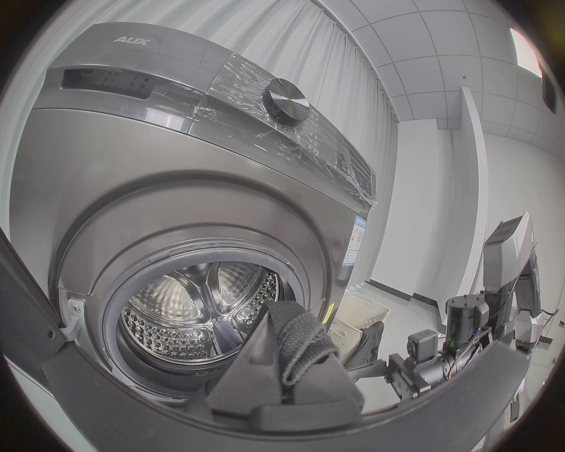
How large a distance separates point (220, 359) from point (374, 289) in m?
2.382

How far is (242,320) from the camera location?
484 mm

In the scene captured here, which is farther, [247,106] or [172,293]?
[172,293]

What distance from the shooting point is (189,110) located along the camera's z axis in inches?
3.94

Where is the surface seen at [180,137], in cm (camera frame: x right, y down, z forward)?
(-8.7, -7.5, 10.4)

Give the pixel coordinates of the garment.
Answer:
[300,344]

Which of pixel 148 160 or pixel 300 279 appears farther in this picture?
pixel 300 279

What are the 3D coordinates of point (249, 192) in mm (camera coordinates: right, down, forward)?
(-36, -37, 164)

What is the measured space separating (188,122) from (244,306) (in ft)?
1.910

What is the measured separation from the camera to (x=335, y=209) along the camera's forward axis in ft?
0.808

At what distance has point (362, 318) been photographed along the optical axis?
29.53 inches

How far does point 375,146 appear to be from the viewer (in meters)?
1.473

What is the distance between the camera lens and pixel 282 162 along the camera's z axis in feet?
0.553

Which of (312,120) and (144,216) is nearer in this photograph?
(144,216)

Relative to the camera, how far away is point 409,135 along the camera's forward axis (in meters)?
1.857

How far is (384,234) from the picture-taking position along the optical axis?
81.72 inches

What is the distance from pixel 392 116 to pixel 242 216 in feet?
10.062

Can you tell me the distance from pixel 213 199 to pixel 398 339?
4.959 feet
